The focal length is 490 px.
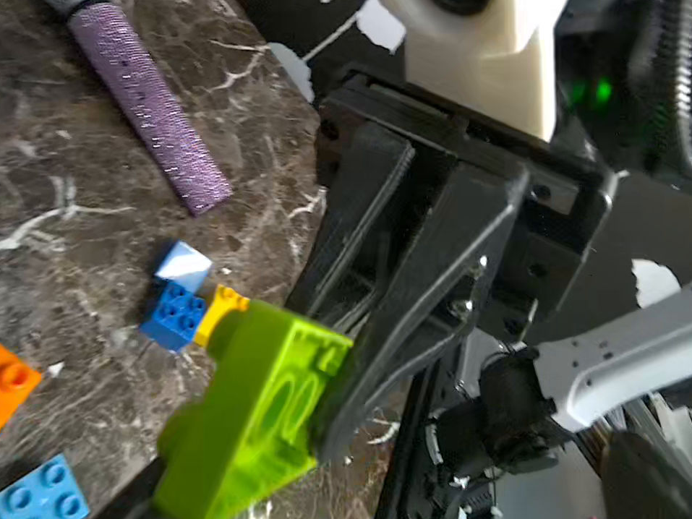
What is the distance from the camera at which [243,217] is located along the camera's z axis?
0.487m

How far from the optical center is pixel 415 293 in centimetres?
12.6

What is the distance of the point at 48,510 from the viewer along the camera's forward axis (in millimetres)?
272

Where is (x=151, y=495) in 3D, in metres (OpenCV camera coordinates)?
(-0.030, 0.034, 0.088)

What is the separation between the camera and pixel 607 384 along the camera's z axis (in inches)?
16.63

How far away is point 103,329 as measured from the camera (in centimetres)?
34.6

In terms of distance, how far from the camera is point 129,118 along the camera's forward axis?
1.396 feet

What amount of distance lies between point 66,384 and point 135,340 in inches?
1.96

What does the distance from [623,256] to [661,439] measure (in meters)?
0.566

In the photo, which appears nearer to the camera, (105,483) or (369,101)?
(369,101)

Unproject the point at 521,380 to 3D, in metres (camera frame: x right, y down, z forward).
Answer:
(0.169, 0.105, 0.469)

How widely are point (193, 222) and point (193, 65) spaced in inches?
7.67

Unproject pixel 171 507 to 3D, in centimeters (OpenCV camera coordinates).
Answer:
(-2.6, 3.5, 8.5)

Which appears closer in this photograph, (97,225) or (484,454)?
(97,225)

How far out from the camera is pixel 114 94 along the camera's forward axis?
0.417 meters

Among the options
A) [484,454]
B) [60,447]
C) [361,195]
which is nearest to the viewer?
[361,195]

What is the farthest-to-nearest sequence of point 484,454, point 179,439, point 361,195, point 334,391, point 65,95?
point 484,454 > point 65,95 > point 361,195 > point 334,391 > point 179,439

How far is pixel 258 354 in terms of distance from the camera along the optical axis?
0.085 m

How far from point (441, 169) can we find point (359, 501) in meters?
0.369

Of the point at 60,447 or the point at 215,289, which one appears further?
the point at 215,289

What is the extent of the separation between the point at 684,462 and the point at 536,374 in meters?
0.961

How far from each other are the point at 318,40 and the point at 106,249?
0.481 m

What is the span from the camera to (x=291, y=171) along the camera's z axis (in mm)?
581
